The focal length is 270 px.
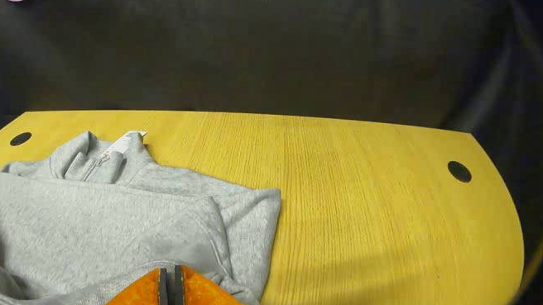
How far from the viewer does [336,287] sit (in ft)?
0.701

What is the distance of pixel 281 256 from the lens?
24.1cm

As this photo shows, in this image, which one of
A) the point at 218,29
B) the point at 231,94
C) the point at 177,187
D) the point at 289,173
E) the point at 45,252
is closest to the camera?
the point at 45,252

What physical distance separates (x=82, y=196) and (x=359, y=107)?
504mm

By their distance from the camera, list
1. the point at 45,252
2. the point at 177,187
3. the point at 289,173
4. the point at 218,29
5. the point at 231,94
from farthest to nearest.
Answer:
the point at 231,94 → the point at 218,29 → the point at 289,173 → the point at 177,187 → the point at 45,252

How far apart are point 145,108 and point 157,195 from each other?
330 mm

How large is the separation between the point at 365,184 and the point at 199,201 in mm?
219

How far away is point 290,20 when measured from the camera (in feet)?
1.325

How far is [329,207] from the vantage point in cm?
30.2

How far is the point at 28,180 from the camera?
23.9 cm

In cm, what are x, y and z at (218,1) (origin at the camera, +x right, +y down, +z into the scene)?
(-6.2, -28.8, 37.5)

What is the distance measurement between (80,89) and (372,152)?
0.600 meters

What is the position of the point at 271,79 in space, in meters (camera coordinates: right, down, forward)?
(0.008, -0.149, 0.476)

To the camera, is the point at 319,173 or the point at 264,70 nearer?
the point at 319,173

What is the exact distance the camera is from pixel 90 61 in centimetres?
42.0

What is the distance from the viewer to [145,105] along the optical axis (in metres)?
0.499

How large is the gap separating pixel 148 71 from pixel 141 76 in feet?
0.069

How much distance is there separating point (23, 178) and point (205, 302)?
336mm

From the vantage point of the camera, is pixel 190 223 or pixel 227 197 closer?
pixel 190 223

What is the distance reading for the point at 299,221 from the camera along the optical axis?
0.282 m

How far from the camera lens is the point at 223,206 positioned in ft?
0.839

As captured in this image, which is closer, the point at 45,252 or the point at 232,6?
the point at 45,252

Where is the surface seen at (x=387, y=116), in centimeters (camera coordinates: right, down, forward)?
(25.7, -8.0, 52.2)
